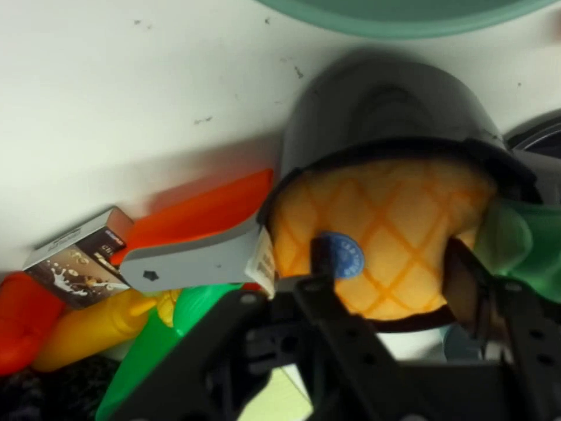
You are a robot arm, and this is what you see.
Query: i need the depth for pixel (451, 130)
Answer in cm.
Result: approximately 14 cm
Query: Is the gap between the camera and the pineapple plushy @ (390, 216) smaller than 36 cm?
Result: yes
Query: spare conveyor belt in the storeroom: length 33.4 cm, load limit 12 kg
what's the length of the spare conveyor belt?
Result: The spare conveyor belt is 33.4 cm long.
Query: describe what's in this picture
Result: A dark gripper is at a soft, criss-cross patterned item in a dark container, with a bowl, a small box and various colourful plastic items around it on a pale surface.
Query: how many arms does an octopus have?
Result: An octopus has eight arms.
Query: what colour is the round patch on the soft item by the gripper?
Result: The round patch is blue.
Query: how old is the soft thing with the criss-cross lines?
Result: I can't tell its age from a photo.
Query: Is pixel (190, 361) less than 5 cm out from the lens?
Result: no
